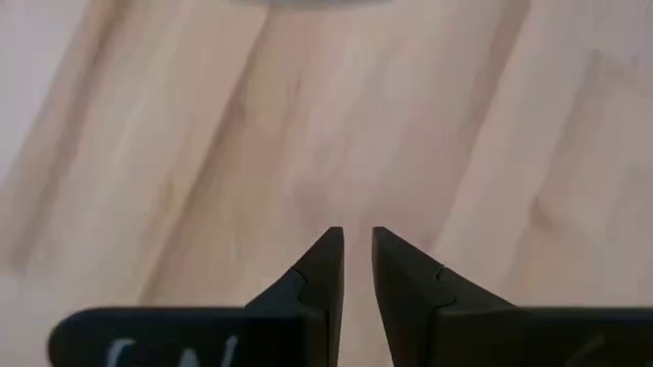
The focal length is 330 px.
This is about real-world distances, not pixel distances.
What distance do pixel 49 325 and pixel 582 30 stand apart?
352 mm

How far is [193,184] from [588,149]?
0.236 m

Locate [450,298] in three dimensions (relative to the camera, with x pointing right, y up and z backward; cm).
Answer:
(2.3, -2.1, -6.2)

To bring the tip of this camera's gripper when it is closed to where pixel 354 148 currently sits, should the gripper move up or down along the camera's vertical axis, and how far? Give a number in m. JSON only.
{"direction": "up", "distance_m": 0.041}

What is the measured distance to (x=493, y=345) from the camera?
0.042m

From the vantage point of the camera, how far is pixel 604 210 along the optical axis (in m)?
0.200

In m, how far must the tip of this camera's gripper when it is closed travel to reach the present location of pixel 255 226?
0.092

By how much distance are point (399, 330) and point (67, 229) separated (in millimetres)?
189

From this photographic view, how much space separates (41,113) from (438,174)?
22.5 cm

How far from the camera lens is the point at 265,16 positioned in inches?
7.43

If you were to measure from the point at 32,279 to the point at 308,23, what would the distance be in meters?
0.208

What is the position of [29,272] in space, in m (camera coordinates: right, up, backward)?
(-0.162, -0.047, -0.177)

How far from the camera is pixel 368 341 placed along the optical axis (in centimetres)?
18.8

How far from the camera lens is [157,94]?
0.184 meters

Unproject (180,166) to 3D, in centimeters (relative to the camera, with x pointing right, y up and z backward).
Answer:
(-8.3, 1.1, -18.3)

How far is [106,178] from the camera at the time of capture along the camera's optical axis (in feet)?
0.593

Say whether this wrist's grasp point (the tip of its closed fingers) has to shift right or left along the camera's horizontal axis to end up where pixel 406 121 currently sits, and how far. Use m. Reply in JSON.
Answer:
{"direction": "right", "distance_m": 0.035}

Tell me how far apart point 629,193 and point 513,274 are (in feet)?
0.293

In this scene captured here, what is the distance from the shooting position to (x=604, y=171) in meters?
0.200

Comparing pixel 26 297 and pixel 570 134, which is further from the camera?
pixel 570 134

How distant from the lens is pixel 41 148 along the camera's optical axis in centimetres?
17.9

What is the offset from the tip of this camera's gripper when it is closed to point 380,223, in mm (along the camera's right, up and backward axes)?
(19, -2, -81)

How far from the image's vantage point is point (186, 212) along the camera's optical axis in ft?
0.600
